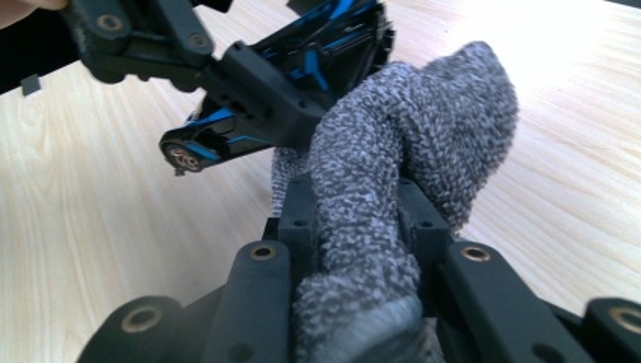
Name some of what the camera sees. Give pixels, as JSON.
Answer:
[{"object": "speckled grey knitted cloth", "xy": [393, 188]}]

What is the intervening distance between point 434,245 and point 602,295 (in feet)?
0.51

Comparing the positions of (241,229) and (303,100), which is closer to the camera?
(303,100)

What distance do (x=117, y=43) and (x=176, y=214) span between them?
0.586 feet

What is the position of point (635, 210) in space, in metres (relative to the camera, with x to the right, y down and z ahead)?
(0.182, 0.017, 0.189)

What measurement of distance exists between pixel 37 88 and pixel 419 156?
20.34 inches

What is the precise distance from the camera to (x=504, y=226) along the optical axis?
0.646ft

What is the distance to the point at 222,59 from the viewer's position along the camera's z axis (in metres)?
0.10

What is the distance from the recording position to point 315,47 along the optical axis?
0.348 ft

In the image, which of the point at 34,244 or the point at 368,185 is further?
the point at 34,244

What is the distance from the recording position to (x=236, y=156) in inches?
6.39

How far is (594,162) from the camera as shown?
0.698 ft

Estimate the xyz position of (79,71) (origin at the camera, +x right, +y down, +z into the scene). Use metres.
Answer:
(-0.310, -0.141, 0.420)

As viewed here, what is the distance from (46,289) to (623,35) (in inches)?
19.58

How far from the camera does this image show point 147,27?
9.6cm

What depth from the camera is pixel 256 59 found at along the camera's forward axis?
4.10 inches

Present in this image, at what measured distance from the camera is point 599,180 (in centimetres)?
20.4

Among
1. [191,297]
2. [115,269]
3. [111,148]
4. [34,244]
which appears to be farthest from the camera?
[111,148]
